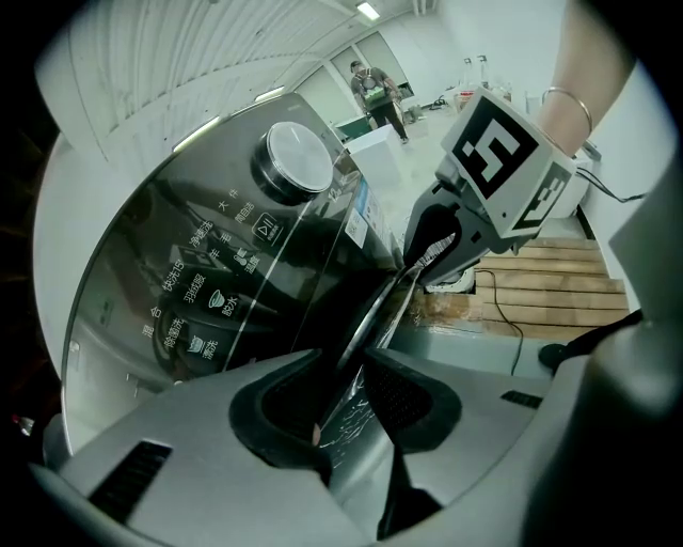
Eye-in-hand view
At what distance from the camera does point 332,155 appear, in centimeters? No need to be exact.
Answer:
15
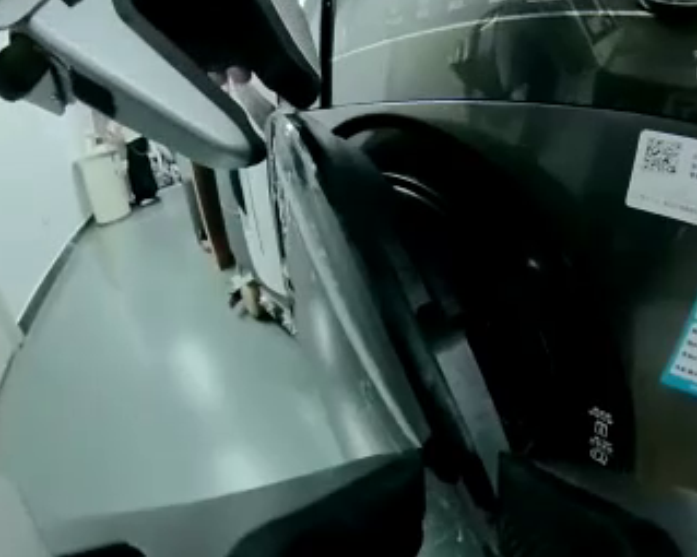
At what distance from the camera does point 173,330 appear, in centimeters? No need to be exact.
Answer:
163
